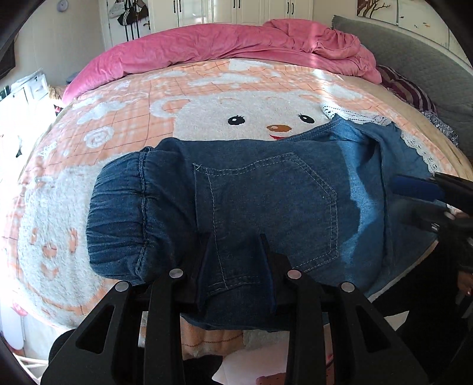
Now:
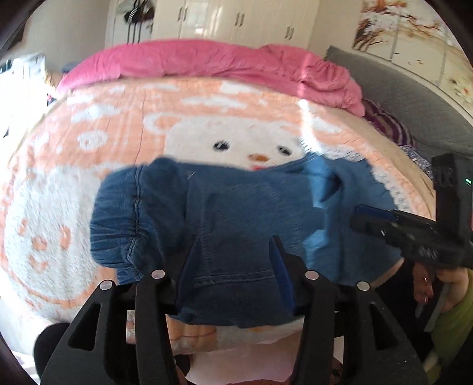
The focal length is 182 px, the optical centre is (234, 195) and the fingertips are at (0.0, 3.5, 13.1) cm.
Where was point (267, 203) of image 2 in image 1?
[295, 177]
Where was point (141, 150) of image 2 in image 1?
[148, 136]
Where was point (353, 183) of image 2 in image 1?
[386, 148]
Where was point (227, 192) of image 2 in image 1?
[246, 169]
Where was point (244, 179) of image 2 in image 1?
[265, 151]
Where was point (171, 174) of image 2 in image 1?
[178, 156]
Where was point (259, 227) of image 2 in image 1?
[287, 207]
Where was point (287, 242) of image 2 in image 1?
[323, 224]
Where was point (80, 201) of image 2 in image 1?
[85, 199]
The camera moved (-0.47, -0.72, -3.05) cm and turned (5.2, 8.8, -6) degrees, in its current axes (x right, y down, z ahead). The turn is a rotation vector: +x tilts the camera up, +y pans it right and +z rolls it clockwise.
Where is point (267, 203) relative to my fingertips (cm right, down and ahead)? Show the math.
Same point in image 1: (295, 177)
Lens distortion: small
Corrected for the turn = (295, 177) rotated by (-5.2, -8.8, 6) degrees = (266, 199)
Shift in y = 199 - 203 = -4 px, too small to triangulate
Depth ≈ 18.1 cm
Right of the camera = (x - centre x) · depth / focal length = (267 - 234) · 18.1 / 182 = 3.3 cm
Down from the camera = (y - centre y) · depth / focal length = (203 - 195) · 18.1 / 182 = 0.8 cm
From the fingertips = (right, down, depth) - fingertips = (3.3, 0.8, 18.1) - (0.0, 3.5, 13.1) = (3.3, -2.7, 5.0) cm
Between the fingers? no
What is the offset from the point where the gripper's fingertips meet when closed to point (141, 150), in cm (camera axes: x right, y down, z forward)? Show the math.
Same point in image 1: (148, 136)
Lens distortion: too large to triangulate
Depth ≈ 24.1 cm
Right of the camera ≈ -14.0 cm
Down from the camera ≈ -6.7 cm
From the fingertips = (right, down, depth) - fingertips = (-14.0, -6.7, 24.1) - (0.0, 3.5, 13.1) = (-14.0, -10.2, 11.0) cm
Between the fingers? no
